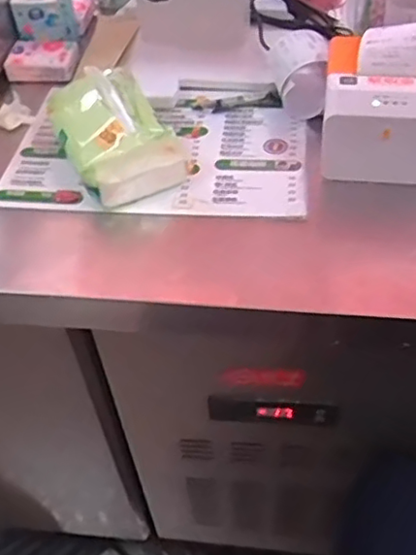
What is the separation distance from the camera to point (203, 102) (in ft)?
2.226

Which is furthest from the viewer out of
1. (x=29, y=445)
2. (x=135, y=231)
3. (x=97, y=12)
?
(x=29, y=445)

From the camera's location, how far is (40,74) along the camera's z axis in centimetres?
72.6

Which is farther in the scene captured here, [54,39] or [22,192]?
[54,39]

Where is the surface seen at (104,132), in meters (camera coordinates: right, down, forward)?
(-0.092, -0.128, 0.548)

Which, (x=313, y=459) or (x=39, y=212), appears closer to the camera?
(x=39, y=212)

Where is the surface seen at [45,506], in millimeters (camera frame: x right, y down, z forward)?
(-294, 412, 1183)

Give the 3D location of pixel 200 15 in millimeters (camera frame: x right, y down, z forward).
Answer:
(-10, -324, 748)

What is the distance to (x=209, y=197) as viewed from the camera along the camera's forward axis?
57.9cm

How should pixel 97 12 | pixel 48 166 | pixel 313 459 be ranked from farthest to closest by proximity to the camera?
pixel 97 12, pixel 313 459, pixel 48 166

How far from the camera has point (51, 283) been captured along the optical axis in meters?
0.521

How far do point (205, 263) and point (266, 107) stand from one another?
23.5 cm

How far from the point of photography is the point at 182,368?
0.612 m

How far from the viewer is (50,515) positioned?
1.181 metres

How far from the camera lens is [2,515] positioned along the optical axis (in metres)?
1.209

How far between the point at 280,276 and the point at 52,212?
22.0cm

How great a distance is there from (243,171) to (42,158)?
20.6cm

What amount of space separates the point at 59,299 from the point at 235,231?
15.9cm

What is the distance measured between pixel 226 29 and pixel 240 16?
0.025m

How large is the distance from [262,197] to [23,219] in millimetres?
219

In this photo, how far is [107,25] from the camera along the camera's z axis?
0.774 meters

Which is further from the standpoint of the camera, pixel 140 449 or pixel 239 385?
pixel 140 449

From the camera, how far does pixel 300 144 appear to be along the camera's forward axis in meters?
0.626
